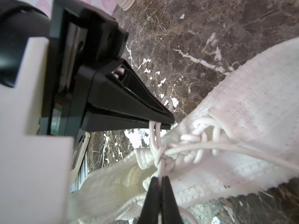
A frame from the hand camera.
> 6 inches — is point x=254, y=190 closer than that to the camera? True or false?
true
> Please tell me the depth of point x=253, y=171 as seen from the camera.
approximately 3.6 inches
> Which is closer: point x=278, y=87, point x=208, y=81?
point x=278, y=87
> Report the depth value at the knot at x=161, y=155.
approximately 4.3 inches
> How far from the knot at x=161, y=155 is point x=38, y=24?
approximately 5.0 inches
